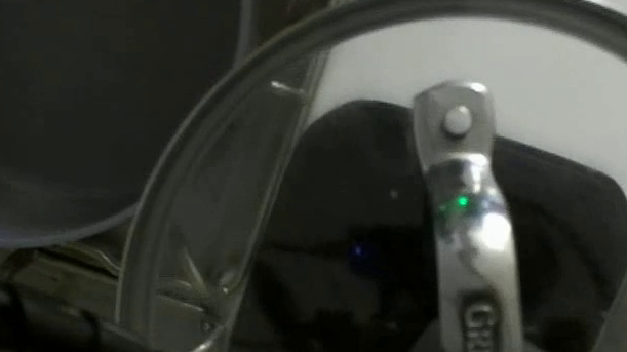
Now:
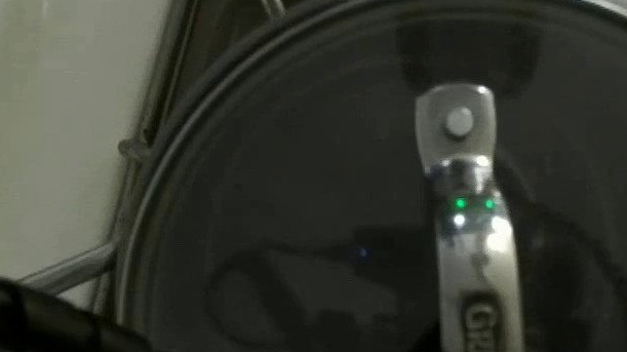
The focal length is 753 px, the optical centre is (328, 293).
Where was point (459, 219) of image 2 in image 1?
moved
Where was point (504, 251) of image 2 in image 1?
moved
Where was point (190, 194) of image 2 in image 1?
moved
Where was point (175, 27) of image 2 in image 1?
out of view
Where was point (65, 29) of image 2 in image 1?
out of view
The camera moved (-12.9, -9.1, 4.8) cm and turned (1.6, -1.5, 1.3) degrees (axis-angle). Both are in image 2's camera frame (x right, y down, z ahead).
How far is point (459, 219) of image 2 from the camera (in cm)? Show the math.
In image 1: it moved, so can't triangulate
Depth ≈ 14.6 cm
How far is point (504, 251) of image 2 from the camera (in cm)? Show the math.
In image 1: it moved, so can't triangulate
Depth ≈ 14.3 cm
